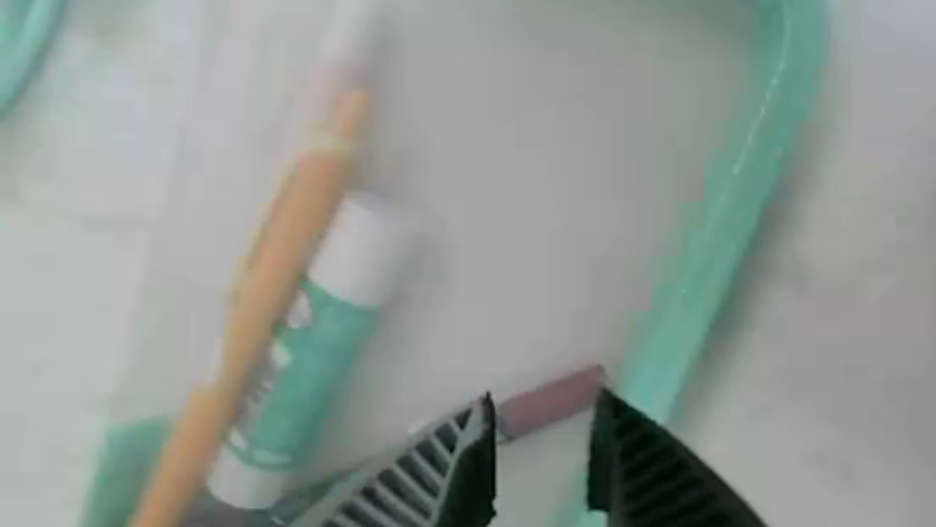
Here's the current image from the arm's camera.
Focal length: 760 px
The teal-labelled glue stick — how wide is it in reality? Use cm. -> 2.2
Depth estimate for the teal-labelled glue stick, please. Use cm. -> 19.7
